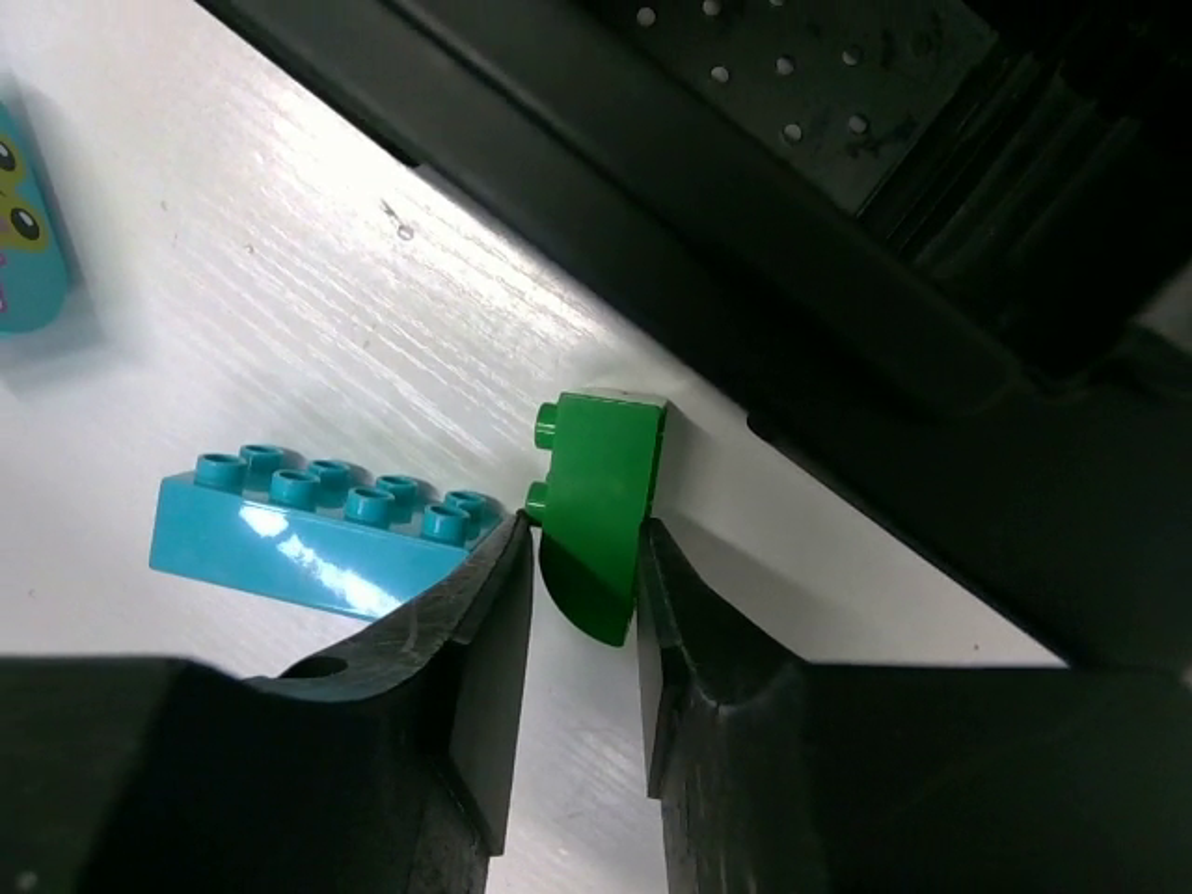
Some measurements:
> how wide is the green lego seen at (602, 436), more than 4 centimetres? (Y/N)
N
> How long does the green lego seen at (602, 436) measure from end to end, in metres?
Approximately 0.045 metres.
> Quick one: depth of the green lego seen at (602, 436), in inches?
5.5 inches from the camera.
